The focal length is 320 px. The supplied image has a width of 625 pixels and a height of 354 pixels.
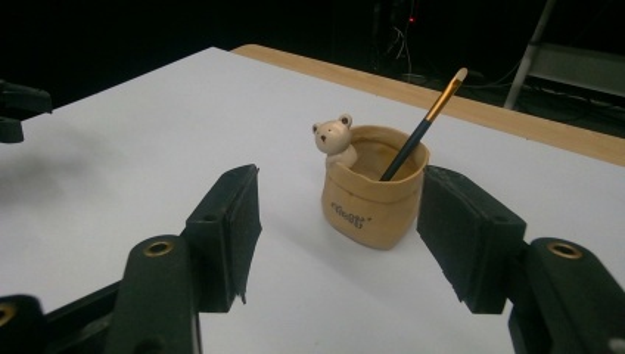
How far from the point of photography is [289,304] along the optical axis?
0.240 m

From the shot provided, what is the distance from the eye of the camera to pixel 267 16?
4.509 ft

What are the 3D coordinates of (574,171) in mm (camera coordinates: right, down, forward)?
(268, -5, 324)

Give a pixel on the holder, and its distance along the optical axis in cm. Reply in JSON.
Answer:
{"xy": [373, 195], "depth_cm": 22.8}

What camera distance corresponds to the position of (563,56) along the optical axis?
1310 millimetres

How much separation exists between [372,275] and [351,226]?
41mm

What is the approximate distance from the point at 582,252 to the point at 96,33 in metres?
1.188

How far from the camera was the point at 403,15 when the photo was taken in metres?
1.846

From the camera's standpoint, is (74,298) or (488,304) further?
(74,298)

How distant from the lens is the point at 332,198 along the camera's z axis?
262 millimetres

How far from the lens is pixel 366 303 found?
0.775ft

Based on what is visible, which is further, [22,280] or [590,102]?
[590,102]

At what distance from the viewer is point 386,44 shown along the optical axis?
1873mm

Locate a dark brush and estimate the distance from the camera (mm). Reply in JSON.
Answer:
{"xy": [420, 127], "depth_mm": 243}

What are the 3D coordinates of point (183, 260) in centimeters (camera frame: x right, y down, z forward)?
(-2.5, 1.7, 6.3)

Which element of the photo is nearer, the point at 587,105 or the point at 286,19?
the point at 286,19

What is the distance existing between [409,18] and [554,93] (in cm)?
90.2

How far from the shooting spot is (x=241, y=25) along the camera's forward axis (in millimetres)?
1294

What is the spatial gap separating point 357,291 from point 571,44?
1568mm
